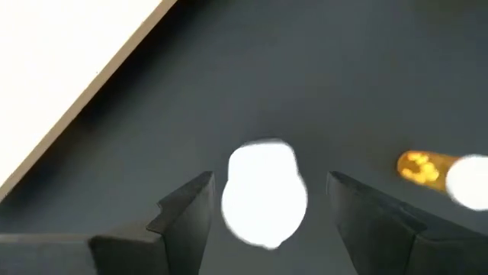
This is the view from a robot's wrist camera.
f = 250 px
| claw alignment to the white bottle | 0.1 inches left, then 0.4 inches down |
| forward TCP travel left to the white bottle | 0.3 inches |
